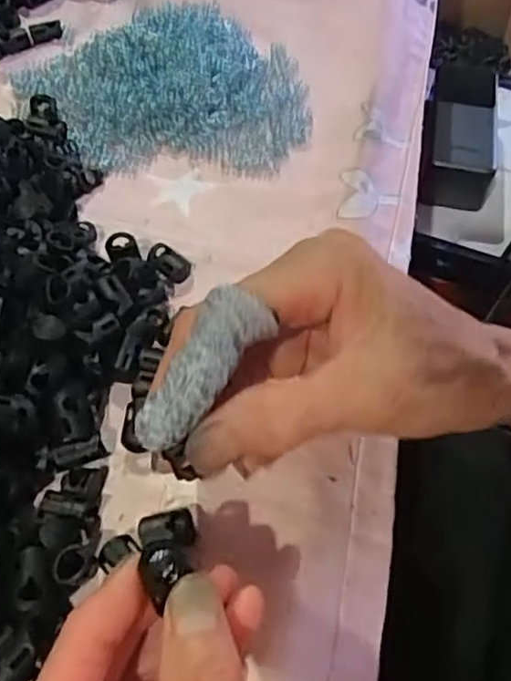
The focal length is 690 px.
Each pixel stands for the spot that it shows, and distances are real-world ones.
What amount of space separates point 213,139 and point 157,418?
0.672 feet

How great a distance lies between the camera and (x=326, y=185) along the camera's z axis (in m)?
0.353

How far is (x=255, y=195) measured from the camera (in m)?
0.352

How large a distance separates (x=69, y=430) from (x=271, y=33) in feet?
0.923

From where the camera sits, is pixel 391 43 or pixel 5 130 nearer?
pixel 5 130

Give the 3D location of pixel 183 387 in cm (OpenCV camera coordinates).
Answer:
(-2.2, 1.4, 21.4)

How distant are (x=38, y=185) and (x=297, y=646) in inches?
9.22

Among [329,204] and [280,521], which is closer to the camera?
[280,521]

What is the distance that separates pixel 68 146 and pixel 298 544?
0.761 ft

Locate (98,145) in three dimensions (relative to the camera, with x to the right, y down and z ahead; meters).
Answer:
(-0.084, -0.104, 0.362)

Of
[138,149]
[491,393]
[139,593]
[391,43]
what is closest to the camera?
[139,593]

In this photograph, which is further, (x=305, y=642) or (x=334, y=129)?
(x=334, y=129)

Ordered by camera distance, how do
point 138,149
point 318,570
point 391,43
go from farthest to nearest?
point 391,43
point 138,149
point 318,570

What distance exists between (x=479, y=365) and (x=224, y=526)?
0.368 feet

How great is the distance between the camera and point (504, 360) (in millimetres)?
244

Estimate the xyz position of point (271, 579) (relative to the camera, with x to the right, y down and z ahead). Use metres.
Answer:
(0.006, 0.084, 0.253)

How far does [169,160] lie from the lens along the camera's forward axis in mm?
368

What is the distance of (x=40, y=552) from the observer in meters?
0.245

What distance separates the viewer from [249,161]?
0.362m

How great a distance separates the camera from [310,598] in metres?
0.256

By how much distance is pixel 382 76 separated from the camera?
0.409 metres

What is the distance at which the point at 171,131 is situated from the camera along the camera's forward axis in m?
0.369

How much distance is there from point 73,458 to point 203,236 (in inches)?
4.86
